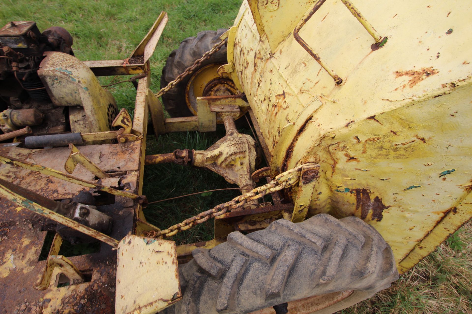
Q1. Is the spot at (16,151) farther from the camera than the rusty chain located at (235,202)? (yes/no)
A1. Yes

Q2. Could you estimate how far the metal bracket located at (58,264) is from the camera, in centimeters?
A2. 125.9 centimeters

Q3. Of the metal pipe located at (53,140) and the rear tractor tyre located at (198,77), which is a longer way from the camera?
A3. The rear tractor tyre

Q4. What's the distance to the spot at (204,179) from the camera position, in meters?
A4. 2.292 meters

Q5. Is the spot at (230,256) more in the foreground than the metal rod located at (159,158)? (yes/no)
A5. Yes

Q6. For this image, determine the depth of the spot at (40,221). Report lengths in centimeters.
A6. 149.4 centimeters

